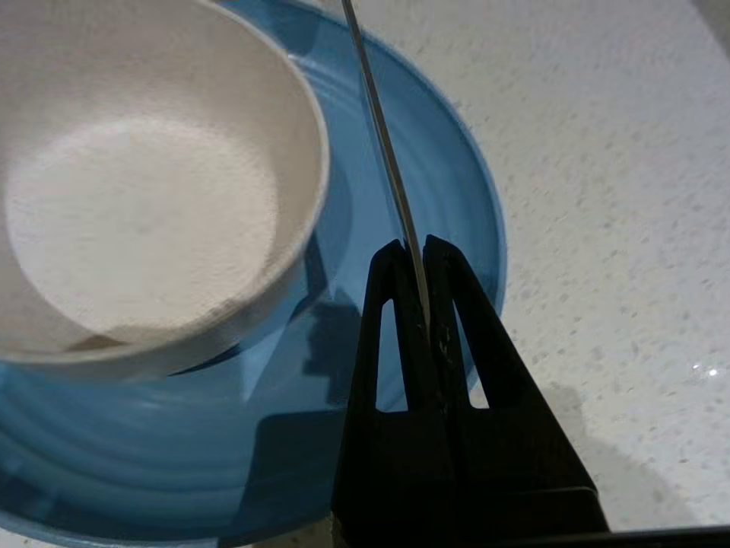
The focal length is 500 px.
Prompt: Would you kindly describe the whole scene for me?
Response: A pale, empty bowl sits on a blue plate on a light speckled surface. A black gripper reaches in from the bottom, with a thin, metallic-looking strip between its fingers. Dark shadows fall across the plate and the surface.

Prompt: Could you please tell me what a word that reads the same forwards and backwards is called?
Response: It is called a palindrome.

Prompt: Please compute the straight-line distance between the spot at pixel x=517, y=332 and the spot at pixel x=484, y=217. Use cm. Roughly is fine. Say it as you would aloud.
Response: Five centimetres

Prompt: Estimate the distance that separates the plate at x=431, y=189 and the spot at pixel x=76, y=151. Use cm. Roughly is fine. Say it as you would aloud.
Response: Thirteen centimetres

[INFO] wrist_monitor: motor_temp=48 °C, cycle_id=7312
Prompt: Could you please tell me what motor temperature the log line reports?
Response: The log line reports a motor temperature of 48 °C.

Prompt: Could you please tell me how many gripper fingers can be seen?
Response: There are two gripper fingers in view.

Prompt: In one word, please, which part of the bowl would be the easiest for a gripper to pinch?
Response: Rim

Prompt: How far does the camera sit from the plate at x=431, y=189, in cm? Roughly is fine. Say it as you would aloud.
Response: Twenty centimetres

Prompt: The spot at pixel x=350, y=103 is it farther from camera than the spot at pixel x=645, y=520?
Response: Yes

